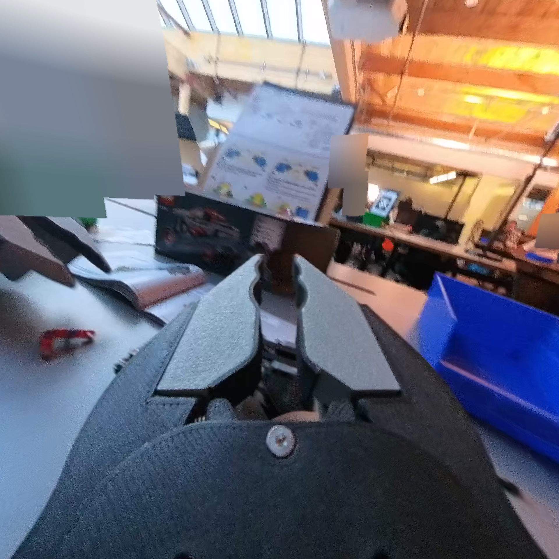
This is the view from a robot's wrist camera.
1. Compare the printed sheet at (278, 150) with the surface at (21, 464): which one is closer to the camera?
The surface at (21, 464)
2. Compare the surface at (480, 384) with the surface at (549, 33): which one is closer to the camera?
The surface at (480, 384)
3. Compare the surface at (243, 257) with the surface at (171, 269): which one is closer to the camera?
The surface at (171, 269)
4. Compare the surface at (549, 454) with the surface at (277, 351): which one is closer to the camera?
The surface at (277, 351)
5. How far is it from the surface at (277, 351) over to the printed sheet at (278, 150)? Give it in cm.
53.2 cm
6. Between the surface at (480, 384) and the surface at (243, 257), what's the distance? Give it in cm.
37.9 cm
